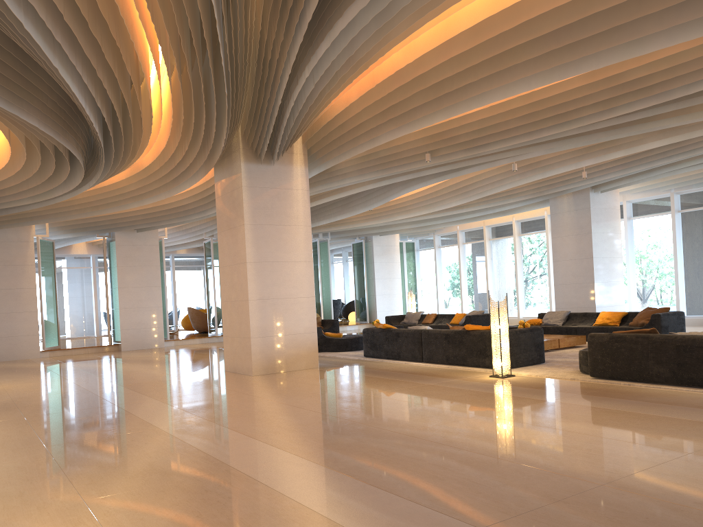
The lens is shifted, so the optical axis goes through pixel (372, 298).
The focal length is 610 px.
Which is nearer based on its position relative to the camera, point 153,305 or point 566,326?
point 566,326

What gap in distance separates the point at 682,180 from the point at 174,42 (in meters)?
13.2

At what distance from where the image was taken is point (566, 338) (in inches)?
449

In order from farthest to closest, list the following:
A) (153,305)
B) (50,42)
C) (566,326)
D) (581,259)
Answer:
(153,305) > (581,259) > (566,326) > (50,42)

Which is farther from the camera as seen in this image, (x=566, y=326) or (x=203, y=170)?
(x=566, y=326)

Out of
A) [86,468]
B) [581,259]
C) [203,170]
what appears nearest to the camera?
[86,468]

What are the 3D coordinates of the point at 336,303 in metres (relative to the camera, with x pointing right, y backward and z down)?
(-1.56, -25.98, 0.21)

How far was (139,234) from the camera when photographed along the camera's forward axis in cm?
1828

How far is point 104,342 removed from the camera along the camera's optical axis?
1992 cm

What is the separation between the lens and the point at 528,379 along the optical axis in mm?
8016

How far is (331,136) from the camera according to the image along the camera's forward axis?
387 inches

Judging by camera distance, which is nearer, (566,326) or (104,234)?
(566,326)

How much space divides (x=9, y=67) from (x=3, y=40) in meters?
0.43

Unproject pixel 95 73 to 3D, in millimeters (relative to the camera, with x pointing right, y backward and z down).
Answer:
(-3169, -6970, -2576)

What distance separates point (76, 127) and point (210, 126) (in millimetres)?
1843

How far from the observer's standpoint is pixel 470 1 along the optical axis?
593 centimetres

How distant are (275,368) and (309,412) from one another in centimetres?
385

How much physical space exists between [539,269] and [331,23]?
1576 centimetres

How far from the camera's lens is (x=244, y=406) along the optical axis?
7081 mm

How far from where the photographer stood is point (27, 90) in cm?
692

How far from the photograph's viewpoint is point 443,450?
461 cm

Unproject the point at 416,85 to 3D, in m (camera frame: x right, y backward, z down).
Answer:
(0.55, -7.69, -2.70)

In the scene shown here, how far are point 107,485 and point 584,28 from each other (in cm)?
591
